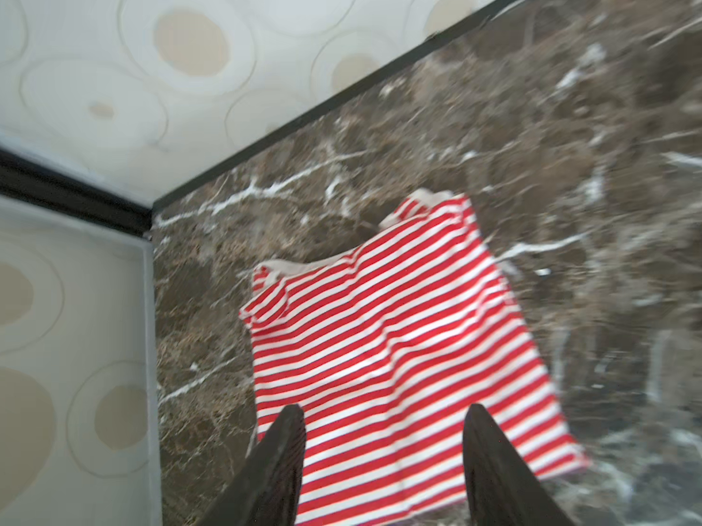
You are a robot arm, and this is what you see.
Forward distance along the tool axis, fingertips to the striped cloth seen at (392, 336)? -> 12.0cm
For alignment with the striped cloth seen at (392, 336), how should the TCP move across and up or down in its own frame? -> 0.9cm right, then 7.7cm down
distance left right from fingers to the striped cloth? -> 0.9cm right
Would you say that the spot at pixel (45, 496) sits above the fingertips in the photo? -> no
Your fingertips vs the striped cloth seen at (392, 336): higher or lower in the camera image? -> lower
